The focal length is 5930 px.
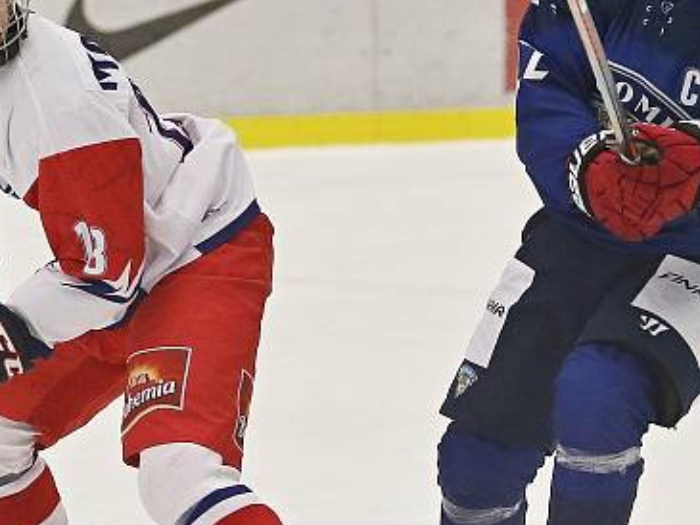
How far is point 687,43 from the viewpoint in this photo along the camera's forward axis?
676cm

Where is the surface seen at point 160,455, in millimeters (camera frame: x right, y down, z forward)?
(-201, 204, 6285)

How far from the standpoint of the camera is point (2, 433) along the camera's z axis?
6817 millimetres

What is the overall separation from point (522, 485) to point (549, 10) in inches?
22.3

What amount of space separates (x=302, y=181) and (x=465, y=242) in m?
2.15

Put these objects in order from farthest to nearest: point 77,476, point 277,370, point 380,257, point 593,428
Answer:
point 380,257
point 277,370
point 77,476
point 593,428

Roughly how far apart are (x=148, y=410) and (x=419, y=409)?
4.26m

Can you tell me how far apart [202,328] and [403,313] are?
6.12 metres

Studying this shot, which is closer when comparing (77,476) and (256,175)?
(77,476)

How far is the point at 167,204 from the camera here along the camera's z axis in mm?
6723

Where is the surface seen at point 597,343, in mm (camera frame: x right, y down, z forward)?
(272, 90, 6519)

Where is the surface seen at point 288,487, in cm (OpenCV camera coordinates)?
(-10, 35, 922)

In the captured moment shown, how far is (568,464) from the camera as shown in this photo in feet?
21.1

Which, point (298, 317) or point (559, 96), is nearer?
point (559, 96)

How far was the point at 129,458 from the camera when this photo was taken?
6379 millimetres

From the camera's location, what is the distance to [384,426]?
10.3 m

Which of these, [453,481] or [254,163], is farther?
[254,163]

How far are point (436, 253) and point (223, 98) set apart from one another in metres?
3.68

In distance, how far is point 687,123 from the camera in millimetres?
6493

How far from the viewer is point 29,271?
13.6m

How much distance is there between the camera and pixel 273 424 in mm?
10265

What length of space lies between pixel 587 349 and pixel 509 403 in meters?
0.32

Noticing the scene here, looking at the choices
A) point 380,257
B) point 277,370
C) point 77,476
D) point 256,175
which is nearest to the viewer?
point 77,476
